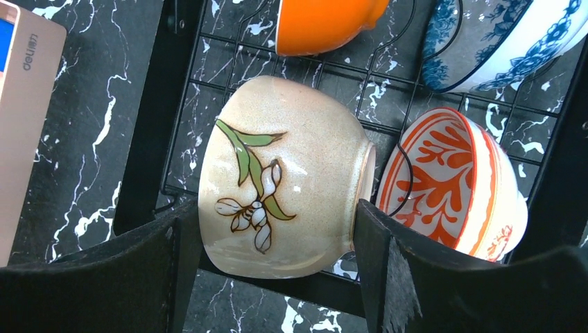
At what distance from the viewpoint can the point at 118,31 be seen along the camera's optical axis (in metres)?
0.270

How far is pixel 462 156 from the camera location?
205 millimetres

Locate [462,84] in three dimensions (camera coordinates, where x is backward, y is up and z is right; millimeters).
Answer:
(-163, 46, 92)

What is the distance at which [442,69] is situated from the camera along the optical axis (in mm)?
208

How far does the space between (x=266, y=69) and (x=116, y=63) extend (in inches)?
5.55

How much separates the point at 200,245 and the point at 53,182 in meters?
0.248

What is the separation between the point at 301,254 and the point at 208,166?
0.056 m

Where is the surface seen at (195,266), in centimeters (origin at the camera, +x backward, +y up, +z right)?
(-12.9, -4.2, -4.3)

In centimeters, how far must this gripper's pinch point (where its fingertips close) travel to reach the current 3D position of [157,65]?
13.1

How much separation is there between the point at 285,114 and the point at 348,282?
0.563ft

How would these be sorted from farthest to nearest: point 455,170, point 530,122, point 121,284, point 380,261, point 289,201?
point 530,122
point 455,170
point 289,201
point 380,261
point 121,284

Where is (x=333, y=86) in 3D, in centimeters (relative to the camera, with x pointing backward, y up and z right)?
(-25.2, 7.0, 3.3)

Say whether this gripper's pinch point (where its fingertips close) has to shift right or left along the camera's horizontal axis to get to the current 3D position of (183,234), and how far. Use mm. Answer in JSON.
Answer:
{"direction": "left", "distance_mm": 34}

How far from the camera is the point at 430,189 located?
22.8 cm

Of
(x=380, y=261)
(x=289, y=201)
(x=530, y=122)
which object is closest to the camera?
(x=380, y=261)

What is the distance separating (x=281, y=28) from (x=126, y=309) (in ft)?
0.475

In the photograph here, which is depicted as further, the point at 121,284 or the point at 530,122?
the point at 530,122

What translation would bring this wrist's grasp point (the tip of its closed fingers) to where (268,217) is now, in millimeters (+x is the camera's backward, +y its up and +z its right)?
(24, -2, -3)

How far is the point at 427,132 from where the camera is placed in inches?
8.20

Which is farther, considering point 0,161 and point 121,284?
point 0,161

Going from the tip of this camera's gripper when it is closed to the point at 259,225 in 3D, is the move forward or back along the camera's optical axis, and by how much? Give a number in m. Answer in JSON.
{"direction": "back", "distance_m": 0.023}

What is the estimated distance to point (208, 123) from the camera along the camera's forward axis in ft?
0.876

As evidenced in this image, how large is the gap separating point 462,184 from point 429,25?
0.124 metres

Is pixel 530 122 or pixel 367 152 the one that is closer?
pixel 367 152

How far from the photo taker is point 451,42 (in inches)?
8.41

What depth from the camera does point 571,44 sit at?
0.483 ft

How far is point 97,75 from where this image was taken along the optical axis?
0.906 ft
